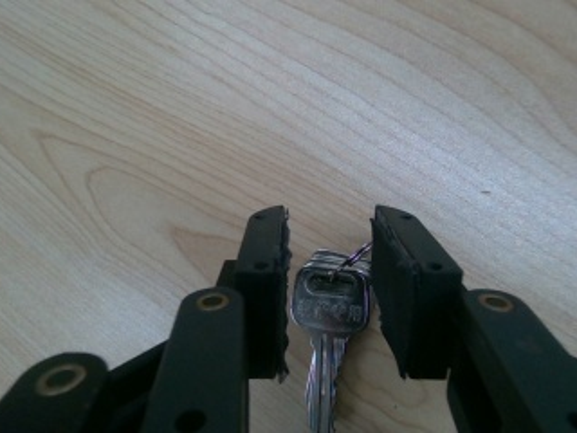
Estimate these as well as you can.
<question>Range to the spot at pixel (491, 284)? No need to be exact. Tell me briefly.</question>
<answer>121 mm or so.</answer>
<question>Tell me the distance between the spot at pixel (339, 298) and the spot at pixel (491, 284). No need to be exact. Tell me briefly.</question>
<answer>roughly 52 mm</answer>
<question>Is the spot at pixel (155, 71) out past 80 mm from the camera?</question>
<answer>yes</answer>
<question>In this photo, does the spot at pixel (118, 175) lie less than 300 mm from the point the shot was taken from?</question>
<answer>yes</answer>
<question>Which of the spot at pixel (109, 76) or the spot at pixel (478, 55) is the shorter distance from the camera? Answer in a sentence.</question>
<answer>The spot at pixel (478, 55) is nearer the lens.</answer>
